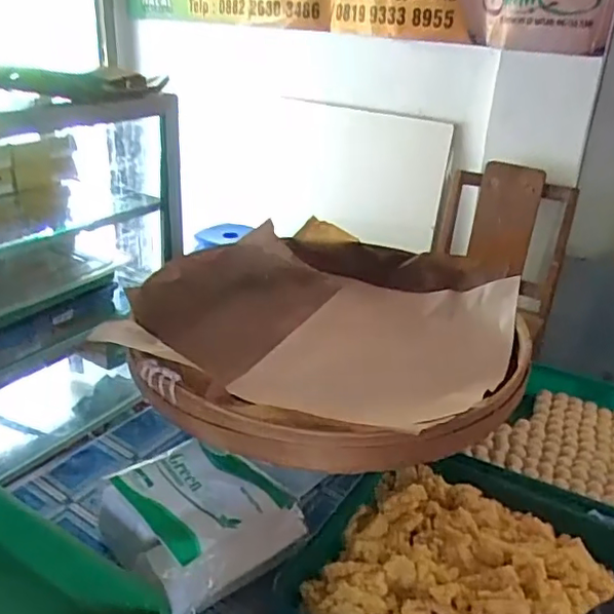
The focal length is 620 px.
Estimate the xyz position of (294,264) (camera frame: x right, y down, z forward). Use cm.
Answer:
(-2.0, -6.6, 97.2)

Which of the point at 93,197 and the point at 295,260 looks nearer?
the point at 295,260

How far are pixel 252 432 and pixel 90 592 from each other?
0.186 m

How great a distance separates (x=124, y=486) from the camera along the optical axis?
0.606 metres

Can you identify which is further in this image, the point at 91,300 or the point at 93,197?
the point at 93,197

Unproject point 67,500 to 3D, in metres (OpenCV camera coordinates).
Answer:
(-0.260, 0.210, 0.676)

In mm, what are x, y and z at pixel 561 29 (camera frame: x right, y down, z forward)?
(641, -700, 1572)

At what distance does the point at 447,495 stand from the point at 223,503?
0.764ft

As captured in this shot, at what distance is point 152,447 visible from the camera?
755 millimetres

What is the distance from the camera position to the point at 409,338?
80.0 centimetres

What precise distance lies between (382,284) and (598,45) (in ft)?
3.441

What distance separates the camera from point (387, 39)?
2.027m

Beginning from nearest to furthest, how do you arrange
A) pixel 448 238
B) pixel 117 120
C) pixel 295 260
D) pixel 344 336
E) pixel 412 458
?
pixel 412 458, pixel 344 336, pixel 295 260, pixel 117 120, pixel 448 238

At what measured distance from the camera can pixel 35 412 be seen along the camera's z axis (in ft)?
5.035

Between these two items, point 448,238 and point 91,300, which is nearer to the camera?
point 91,300

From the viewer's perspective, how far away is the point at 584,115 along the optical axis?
1751mm

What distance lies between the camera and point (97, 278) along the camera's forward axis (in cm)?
131.4

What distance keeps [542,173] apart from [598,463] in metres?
1.202

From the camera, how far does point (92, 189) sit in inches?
58.49

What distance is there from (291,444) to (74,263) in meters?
0.908

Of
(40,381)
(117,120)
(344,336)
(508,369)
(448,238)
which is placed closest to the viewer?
(508,369)

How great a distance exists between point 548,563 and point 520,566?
1.51 inches

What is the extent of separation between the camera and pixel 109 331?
66.6cm
